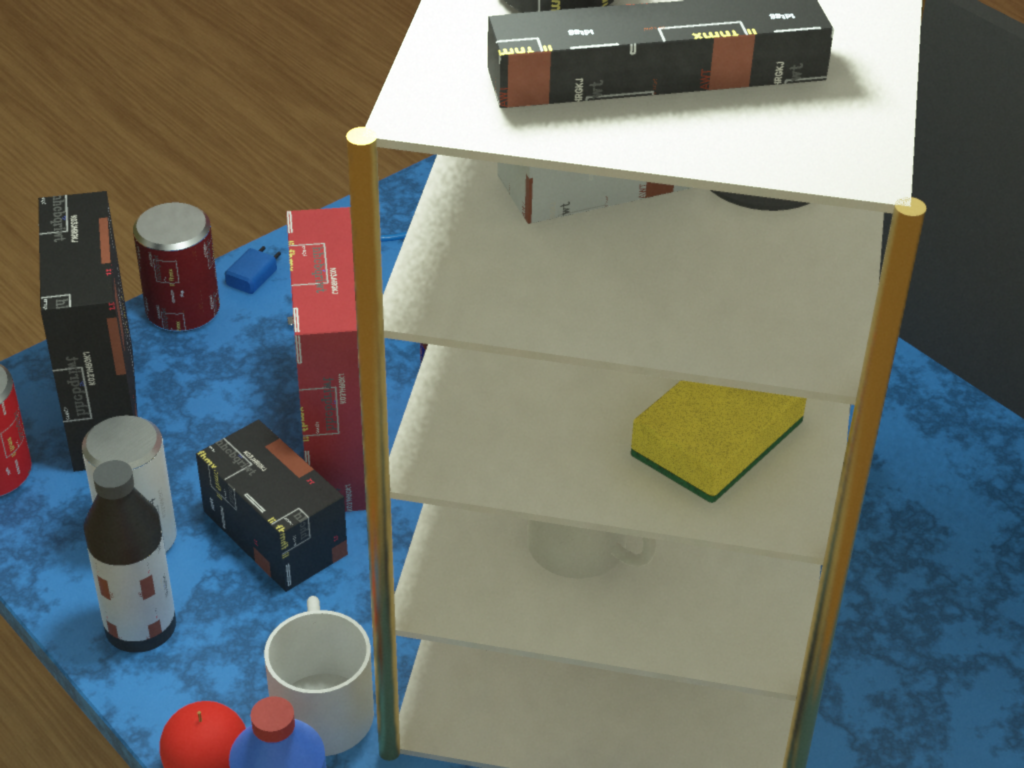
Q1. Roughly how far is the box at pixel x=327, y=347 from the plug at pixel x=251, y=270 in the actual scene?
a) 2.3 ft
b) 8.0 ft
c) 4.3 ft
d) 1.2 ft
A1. d) 1.2 ft

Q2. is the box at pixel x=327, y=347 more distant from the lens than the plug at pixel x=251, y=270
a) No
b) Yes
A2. a) No

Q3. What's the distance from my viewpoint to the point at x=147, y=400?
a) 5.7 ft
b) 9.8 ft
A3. a) 5.7 ft

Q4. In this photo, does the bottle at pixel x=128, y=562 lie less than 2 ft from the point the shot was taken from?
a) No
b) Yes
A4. a) No

